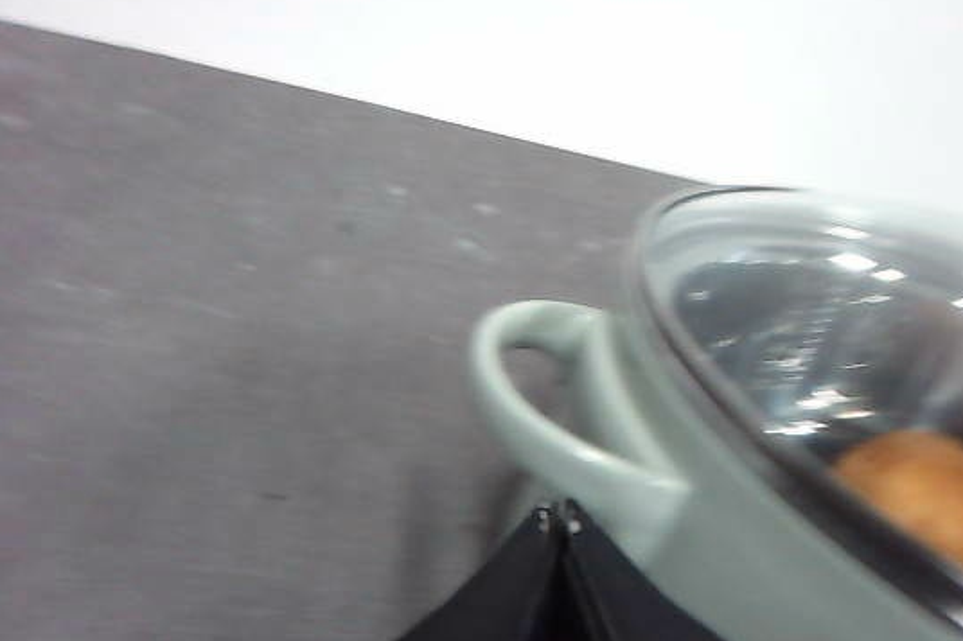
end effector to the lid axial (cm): 17.6
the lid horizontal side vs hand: right
